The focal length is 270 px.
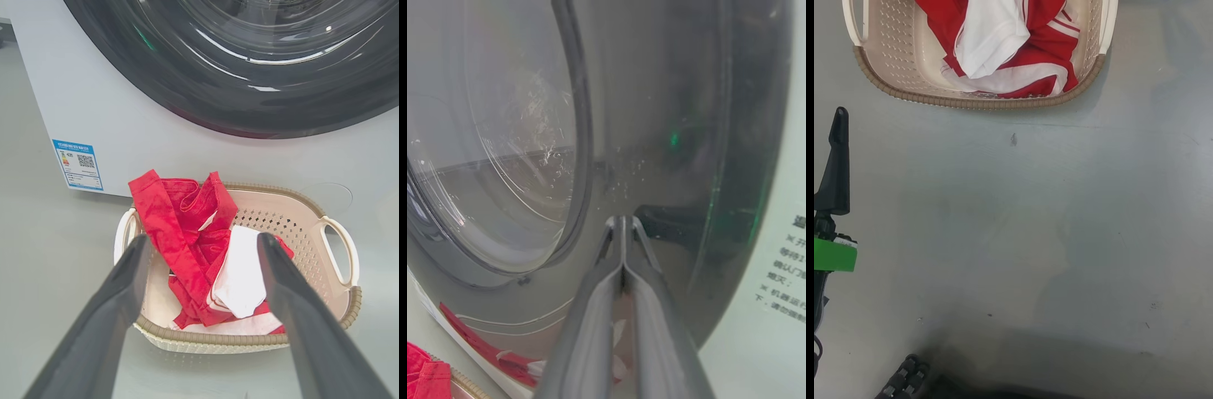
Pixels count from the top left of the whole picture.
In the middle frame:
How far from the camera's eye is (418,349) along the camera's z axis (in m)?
0.36

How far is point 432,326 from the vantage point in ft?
1.93

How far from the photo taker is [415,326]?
596 mm

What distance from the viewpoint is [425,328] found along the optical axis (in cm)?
59.1
